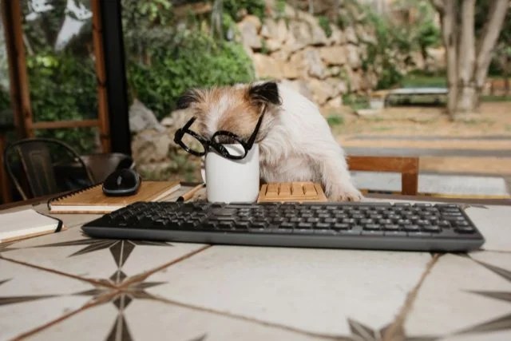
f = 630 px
The image puts the white mug at x=232, y=176 at a depth of 0.936 metres.
The actual distance between the eyeglasses at x=215, y=141 and the notebook at x=108, y=203 is close to 0.183 metres.
The real-world distance between the point at x=243, y=196 and the black mouse at x=122, y=183 is approximately 0.198 metres.
From the lens, the point at x=389, y=267 is about 0.682 metres away.
The depth of the notebook at x=108, y=203 is 0.938 metres.
